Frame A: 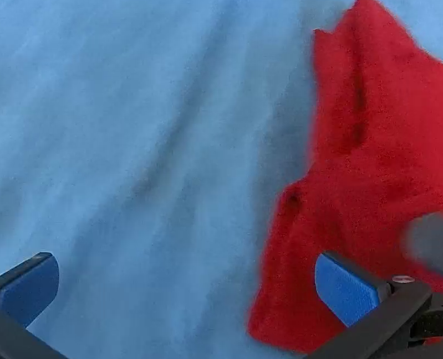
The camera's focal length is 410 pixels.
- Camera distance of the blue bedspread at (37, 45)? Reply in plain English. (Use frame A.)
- The camera is 189 millimetres from the blue bedspread at (37, 45).
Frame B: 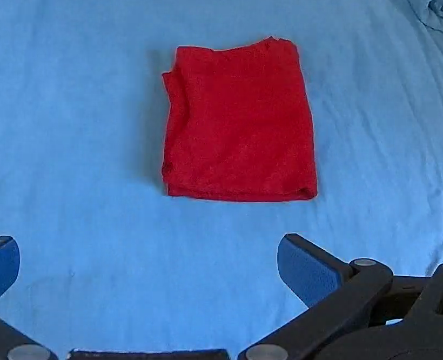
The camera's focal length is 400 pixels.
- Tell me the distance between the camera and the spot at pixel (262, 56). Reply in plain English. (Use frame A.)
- It's roughly 253 millimetres from the lens.
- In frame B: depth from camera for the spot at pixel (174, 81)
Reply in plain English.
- 616 millimetres.
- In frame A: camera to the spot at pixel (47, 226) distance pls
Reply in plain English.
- 157 millimetres or so.
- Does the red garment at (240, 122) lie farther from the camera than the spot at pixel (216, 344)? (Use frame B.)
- yep
